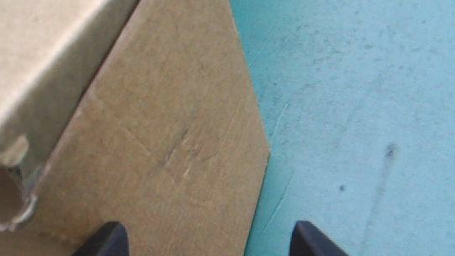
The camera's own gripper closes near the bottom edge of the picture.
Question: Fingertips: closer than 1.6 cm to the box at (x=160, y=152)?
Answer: No.

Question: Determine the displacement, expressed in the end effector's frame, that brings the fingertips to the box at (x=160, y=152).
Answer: Left by 1.4 cm; up by 2.1 cm; forward by 2.5 cm.

